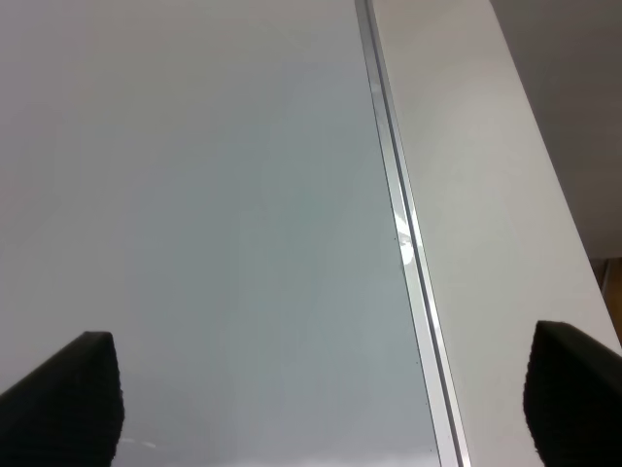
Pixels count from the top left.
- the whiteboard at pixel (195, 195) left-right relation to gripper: Left
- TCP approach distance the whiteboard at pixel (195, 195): 12.2 in
